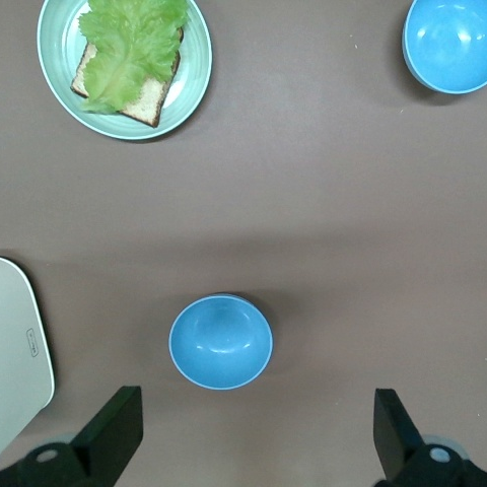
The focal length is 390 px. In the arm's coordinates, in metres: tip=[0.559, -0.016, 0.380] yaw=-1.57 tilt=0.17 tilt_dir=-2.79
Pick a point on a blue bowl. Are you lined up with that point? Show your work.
Blue bowl: at (219, 337)
Where the gripper would land: (261, 226)
Offset right in the picture ≈ -0.064 m
Offset up in the picture ≈ -0.156 m
Picture right, in the arm's axes = (cos(yaw), sin(yaw)) = (cos(-1.57), sin(-1.57)) = (0.001, -1.000)
Picture up, in the arm's axes = (-sin(yaw), cos(yaw)) = (1.000, 0.001)
Move = offset right × picture right + offset up × picture up = -0.064 × (0.001, -1.000) + (-0.156) × (1.000, 0.001) = (-0.156, 0.064) m
Goal = tip + move = (0.559, -0.016) + (-0.156, 0.064) = (0.403, 0.048) m
Length of the move = √((-0.156)² + 0.064²) = 0.169 m
Lined up (within 0.02 m)? 0.169 ≥ 0.02, so no
